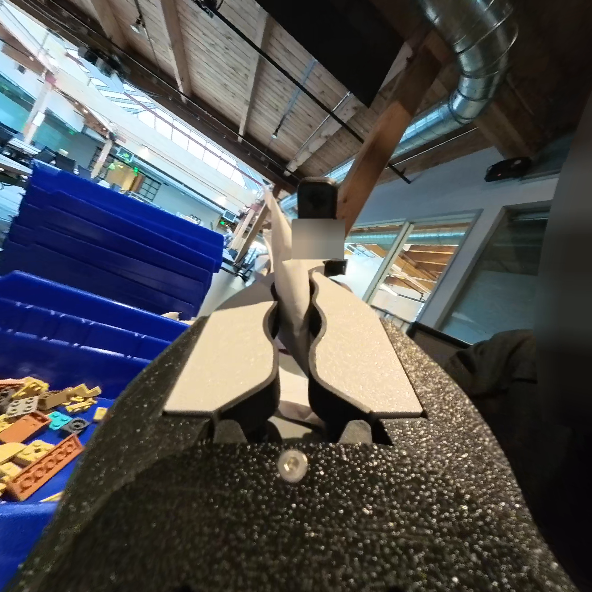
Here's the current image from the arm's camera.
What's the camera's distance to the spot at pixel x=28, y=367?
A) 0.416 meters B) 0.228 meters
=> B
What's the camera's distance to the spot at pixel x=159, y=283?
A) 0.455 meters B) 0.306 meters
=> A
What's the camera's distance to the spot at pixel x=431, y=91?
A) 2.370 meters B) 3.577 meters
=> A
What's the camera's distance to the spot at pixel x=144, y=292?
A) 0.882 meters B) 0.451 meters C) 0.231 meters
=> B
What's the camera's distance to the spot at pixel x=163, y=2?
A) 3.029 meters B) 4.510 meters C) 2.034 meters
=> A
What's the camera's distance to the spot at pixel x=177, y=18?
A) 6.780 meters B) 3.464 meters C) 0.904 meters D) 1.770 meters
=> B
